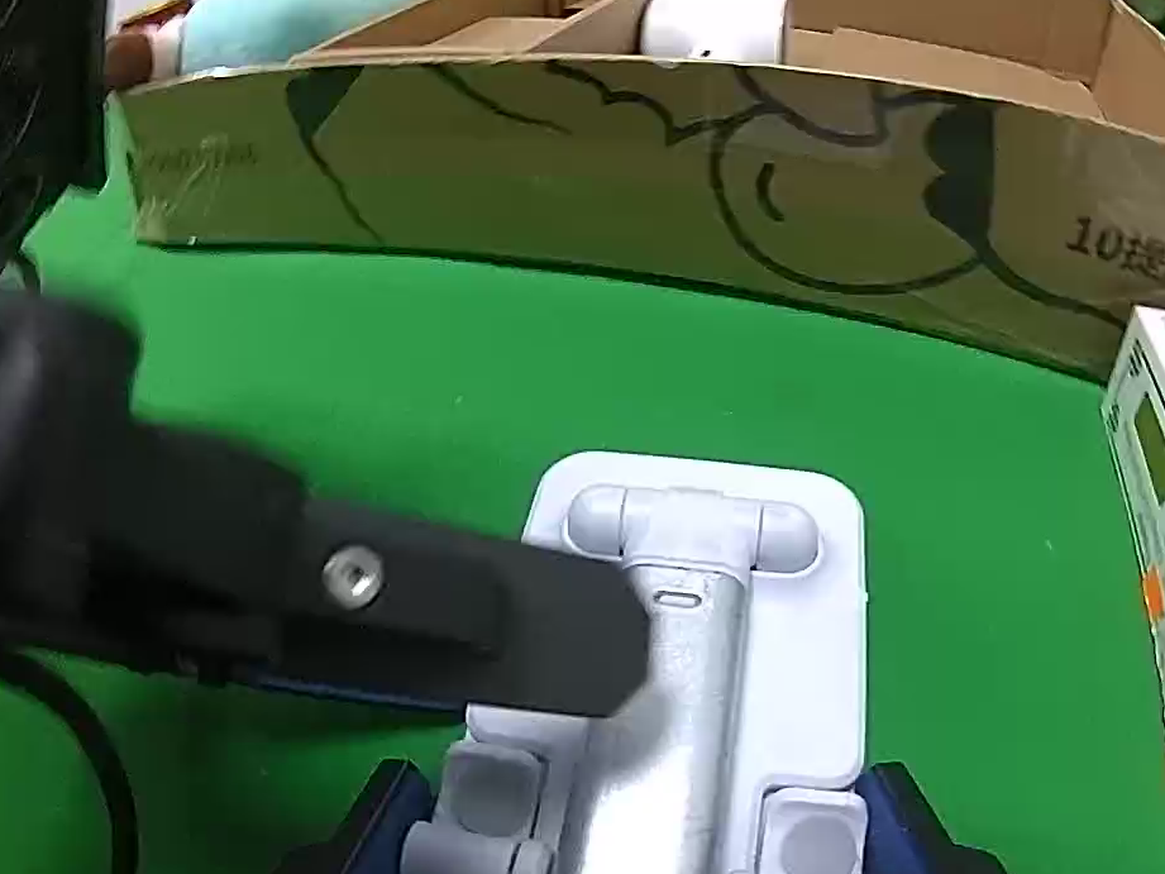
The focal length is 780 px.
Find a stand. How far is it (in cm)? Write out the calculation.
Pixel: (697, 741)
Edges: (465, 720), (861, 774)
Size in the image = √((861 - 465)² + (774 - 720)²) = 400 px
Actual size ≈ 6.2 cm
Depth = focal length × actual size / size in the image = 780 × 6.2 / 400 = 12.1 cm
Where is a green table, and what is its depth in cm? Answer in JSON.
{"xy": [406, 400], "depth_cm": 19.3}
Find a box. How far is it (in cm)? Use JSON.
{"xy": [760, 172], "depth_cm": 18.6}
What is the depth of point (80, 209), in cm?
31.4
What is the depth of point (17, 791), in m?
0.12
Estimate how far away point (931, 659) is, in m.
0.14
